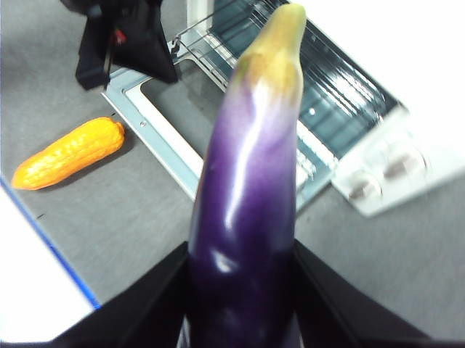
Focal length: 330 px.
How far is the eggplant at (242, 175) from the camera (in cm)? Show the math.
Actual size ≈ 2.7 cm
Edges: (202, 174), (294, 178)
Size in the image = √((294 − 202)² + (178 − 174)²) = 92 px
Depth = focal length × actual size / size in the image = 330 × 2.7 / 92 = 9.7 cm
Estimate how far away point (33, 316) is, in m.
0.354
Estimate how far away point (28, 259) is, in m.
0.373
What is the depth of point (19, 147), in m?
0.417
